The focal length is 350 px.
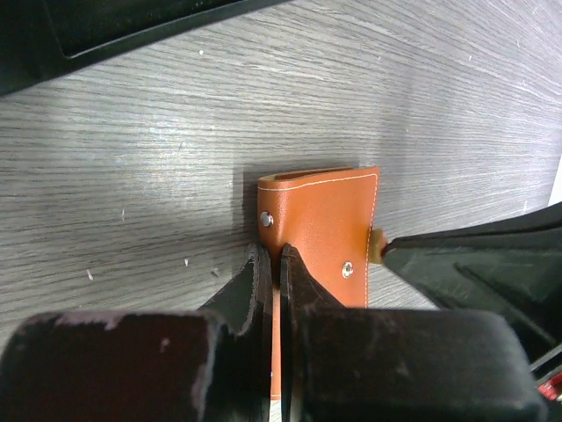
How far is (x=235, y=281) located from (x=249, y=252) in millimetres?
36

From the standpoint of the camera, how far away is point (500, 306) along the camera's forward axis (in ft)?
0.52

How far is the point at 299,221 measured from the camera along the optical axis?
0.486 ft

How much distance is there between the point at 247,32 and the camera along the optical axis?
130mm

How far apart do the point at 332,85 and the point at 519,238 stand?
0.11 meters

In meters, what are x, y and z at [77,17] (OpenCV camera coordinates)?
(-0.039, -0.038, 0.066)

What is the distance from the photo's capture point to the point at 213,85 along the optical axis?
12.7cm

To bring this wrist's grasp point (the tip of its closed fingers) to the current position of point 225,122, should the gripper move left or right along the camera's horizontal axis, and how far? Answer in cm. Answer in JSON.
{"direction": "left", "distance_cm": 1.9}

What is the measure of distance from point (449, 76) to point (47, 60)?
9.62 inches

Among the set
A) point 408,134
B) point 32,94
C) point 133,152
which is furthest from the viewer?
point 408,134

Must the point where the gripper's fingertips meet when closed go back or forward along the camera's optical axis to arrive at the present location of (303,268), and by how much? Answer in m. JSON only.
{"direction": "back", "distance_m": 0.035}

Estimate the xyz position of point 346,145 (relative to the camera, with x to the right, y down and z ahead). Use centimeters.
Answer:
(3.4, -3.6, 18.3)

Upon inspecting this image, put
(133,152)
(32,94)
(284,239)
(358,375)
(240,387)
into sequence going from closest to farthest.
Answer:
(358,375)
(240,387)
(32,94)
(133,152)
(284,239)

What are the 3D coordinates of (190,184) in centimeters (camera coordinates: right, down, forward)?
(-3.4, -1.1, 13.0)

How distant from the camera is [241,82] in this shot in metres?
0.13

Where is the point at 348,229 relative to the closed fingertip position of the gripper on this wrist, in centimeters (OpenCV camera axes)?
(3.7, -1.0, 2.4)

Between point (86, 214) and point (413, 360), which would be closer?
point (413, 360)

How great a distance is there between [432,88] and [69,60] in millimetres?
219

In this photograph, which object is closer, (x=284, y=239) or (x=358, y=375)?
(x=358, y=375)

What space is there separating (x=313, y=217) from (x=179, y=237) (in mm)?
58

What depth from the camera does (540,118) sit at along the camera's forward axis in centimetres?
39.7

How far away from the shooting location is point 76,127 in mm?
102

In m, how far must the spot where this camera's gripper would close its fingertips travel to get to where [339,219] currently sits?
0.04

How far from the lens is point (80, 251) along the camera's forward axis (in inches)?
4.33

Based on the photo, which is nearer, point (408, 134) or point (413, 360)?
point (413, 360)

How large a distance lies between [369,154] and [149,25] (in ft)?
0.47

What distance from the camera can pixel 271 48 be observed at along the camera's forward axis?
139mm
